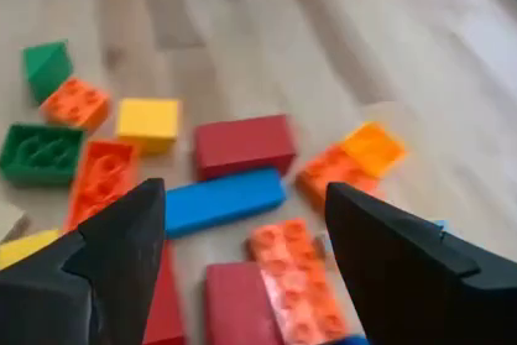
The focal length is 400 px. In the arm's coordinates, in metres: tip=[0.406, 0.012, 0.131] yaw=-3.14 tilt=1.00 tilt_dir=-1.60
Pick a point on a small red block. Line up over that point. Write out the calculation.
Small red block: pixel (240, 318)
Going straight down, the gripper lands at: (225, 296)
Offset right in the image ≈ 0.007 m
Offset up in the image ≈ -0.009 m
Image right, in the arm's axes = (cos(yaw), sin(yaw)) = (cos(-3.14), sin(-3.14)) = (-1.000, -0.002)
Image up, in the arm's axes = (-sin(yaw), cos(yaw)) = (0.002, -1.000)
Move = offset right · image right + offset up · image up = 0.007 · (-1.000, -0.002) + (-0.009) · (0.002, -1.000) = (-0.007, 0.009) m
New position = tip + move = (0.406, 0.012) + (-0.007, 0.009) = (0.399, 0.021) m
Length of the move = √((-0.007)² + 0.009²) = 0.011 m
Lined up before moving (within 0.02 m)? 0.011 < 0.02, so yes
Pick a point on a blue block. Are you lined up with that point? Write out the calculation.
Blue block: pixel (208, 204)
Going straight down, the gripper lands at: (225, 296)
Offset right in the image ≈ -0.009 m
Offset up in the image ≈ 0.055 m
Image right, in the arm's axes = (cos(yaw), sin(yaw)) = (cos(-3.14), sin(-3.14)) = (-1.000, -0.002)
Image up, in the arm's axes = (-sin(yaw), cos(yaw)) = (0.002, -1.000)
Move = offset right · image right + offset up · image up = -0.009 · (-1.000, -0.002) + 0.055 · (0.002, -1.000) = (0.009, -0.055) m
New position = tip + move = (0.406, 0.012) + (0.009, -0.055) = (0.415, -0.043) m
Length of the move = √(0.009² + (-0.055)²) = 0.056 m
Lined up (within 0.02 m)? 0.056 ≥ 0.02, so no
